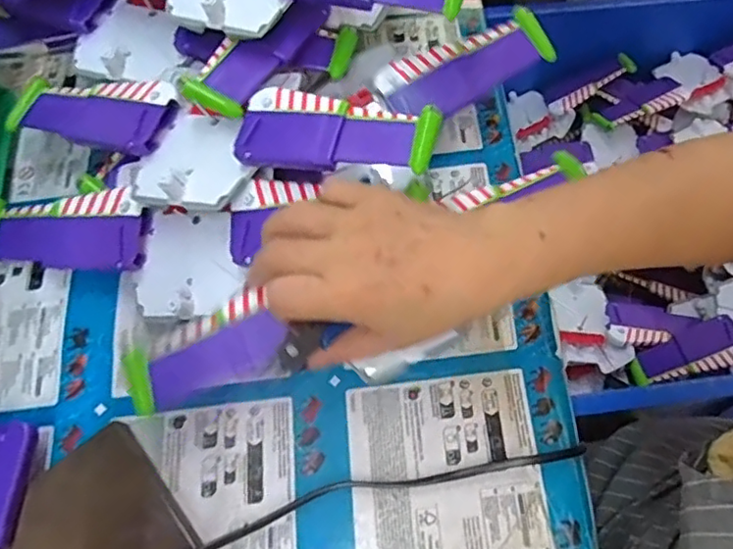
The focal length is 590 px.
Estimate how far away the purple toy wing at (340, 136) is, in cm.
34.1
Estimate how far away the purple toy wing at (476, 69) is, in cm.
41.0
